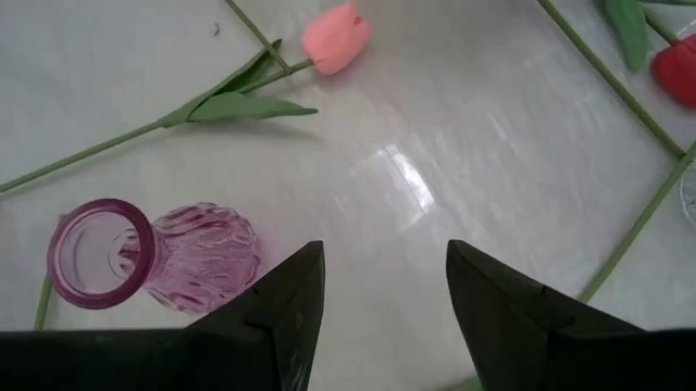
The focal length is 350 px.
(1) camera to the point at x=42, y=234 distance pls
Solution: Somewhere near 24.2 centimeters.
(2) camera to the upright pink vase near x=143, y=252 distance pls
Solution: Somewhere near 11.7 centimeters.
(3) camera to the point at x=356, y=259 distance pls
Solution: Somewhere near 22.0 centimeters.
